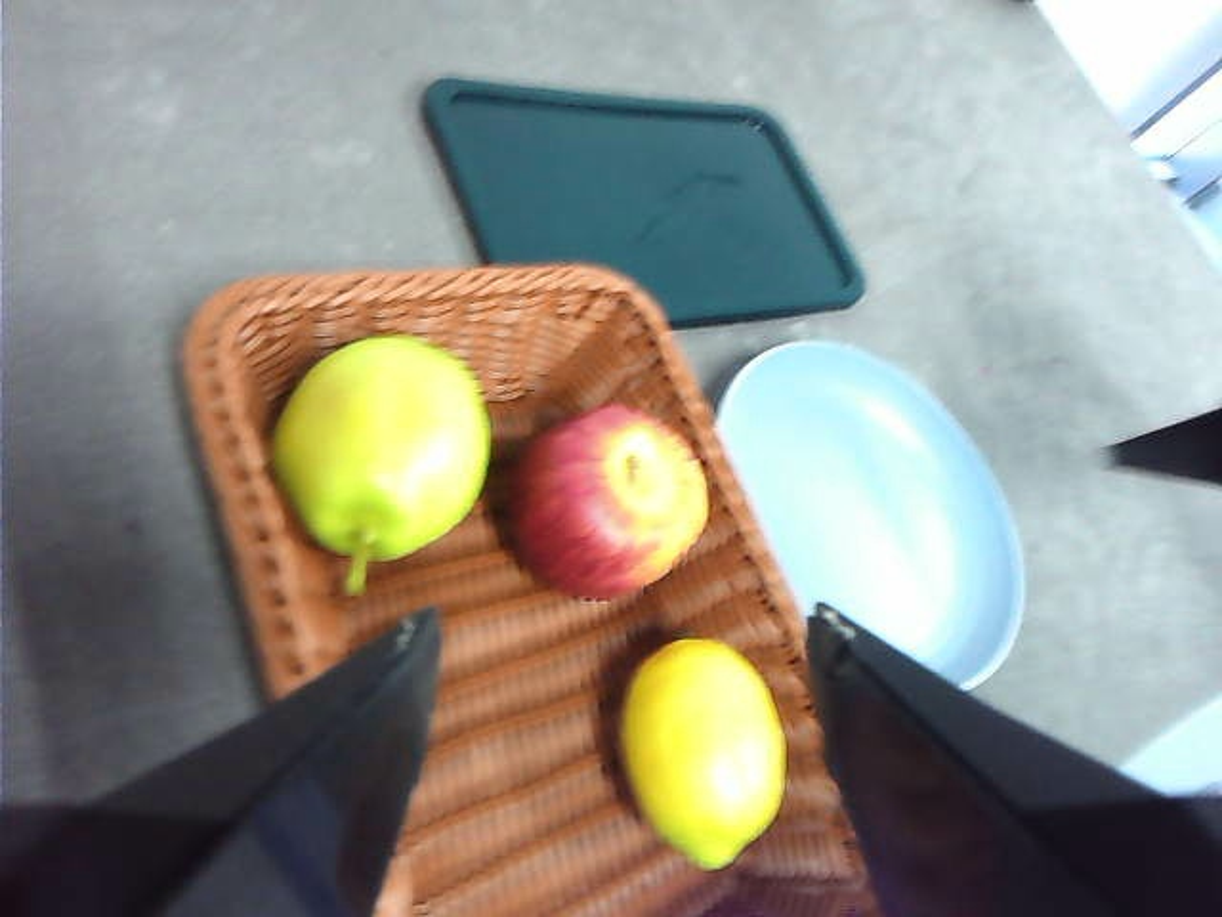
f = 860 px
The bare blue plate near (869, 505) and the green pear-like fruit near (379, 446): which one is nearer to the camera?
The green pear-like fruit.
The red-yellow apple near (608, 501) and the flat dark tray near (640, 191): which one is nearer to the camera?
The red-yellow apple.
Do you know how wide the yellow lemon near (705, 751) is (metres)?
Best guess: 0.059 m.
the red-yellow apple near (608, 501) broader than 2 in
yes
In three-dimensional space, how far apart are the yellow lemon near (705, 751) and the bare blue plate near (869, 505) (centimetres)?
Roughly 23.3 cm in a straight line.
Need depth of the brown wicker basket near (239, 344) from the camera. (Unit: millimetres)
Roughly 295 mm from the viewpoint.
